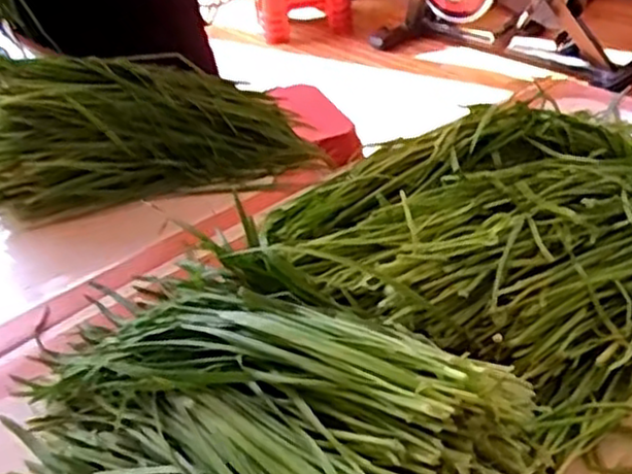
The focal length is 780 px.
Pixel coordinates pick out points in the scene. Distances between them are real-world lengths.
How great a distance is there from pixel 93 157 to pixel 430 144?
320 mm

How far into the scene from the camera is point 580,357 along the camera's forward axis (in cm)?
49.2

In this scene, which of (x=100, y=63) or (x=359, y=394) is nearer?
(x=359, y=394)

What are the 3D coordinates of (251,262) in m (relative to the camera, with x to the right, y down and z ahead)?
(-0.043, 0.017, 0.527)

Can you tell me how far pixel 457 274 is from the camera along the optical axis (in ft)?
1.668

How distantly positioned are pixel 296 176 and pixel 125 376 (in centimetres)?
33.3

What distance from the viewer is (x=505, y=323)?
0.496 meters

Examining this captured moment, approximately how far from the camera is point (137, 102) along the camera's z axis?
782 mm

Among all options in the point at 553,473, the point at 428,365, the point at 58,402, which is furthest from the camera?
the point at 58,402

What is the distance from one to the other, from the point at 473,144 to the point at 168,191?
0.992ft

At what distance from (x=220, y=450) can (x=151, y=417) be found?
2.71 inches

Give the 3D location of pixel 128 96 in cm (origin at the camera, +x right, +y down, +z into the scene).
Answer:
(-18.2, -13.7, 78.4)

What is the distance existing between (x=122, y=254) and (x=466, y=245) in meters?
0.324

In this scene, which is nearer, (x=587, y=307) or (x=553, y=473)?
(x=553, y=473)

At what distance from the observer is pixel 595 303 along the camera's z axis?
0.508 metres

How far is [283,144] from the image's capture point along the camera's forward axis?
0.832 metres

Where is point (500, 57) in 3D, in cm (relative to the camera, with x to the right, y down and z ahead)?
(61.6, -60.2, 256.6)

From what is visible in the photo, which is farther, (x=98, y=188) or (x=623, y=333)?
(x=98, y=188)

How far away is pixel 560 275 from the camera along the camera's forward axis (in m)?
0.520

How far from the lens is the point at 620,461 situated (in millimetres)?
451

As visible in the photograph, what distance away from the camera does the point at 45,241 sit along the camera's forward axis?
747 mm

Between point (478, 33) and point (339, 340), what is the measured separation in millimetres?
2473

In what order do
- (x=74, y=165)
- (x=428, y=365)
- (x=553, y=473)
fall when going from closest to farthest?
(x=428, y=365)
(x=553, y=473)
(x=74, y=165)
